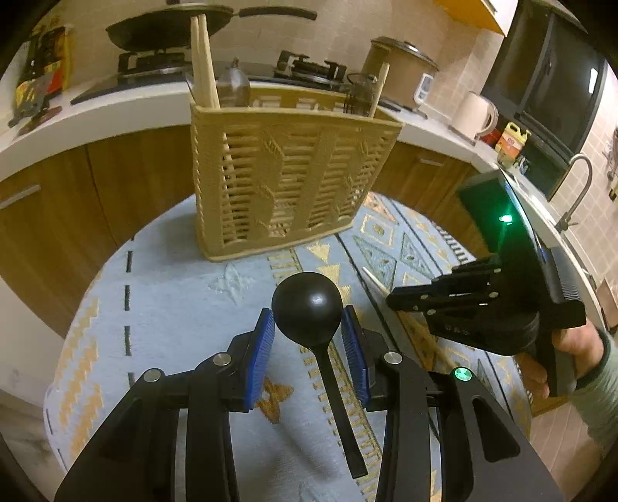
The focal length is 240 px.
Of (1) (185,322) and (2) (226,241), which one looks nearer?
(1) (185,322)

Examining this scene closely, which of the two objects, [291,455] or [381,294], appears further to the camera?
[381,294]

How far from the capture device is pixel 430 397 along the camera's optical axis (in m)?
0.064

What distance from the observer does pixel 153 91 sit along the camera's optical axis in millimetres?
216

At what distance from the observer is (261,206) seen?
0.191 metres

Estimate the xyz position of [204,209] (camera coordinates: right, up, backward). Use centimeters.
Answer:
(-8.3, 3.7, -17.3)

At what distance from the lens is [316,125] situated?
147mm

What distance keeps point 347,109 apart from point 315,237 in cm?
14.6

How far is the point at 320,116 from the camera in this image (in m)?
0.141

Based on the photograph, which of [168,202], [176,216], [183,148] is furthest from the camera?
[168,202]

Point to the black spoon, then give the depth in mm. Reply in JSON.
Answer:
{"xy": [308, 309], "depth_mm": 121}

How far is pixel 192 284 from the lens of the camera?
197 mm

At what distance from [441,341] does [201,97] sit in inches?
12.01

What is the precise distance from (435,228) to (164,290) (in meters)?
0.388

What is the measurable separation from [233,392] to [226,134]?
13.6 centimetres

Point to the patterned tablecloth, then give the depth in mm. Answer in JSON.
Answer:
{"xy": [174, 294], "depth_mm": 185}

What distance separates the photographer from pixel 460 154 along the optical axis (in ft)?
1.989

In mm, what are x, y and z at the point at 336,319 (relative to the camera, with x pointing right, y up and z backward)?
(15, -34, -126)

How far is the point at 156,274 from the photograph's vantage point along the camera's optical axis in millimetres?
191
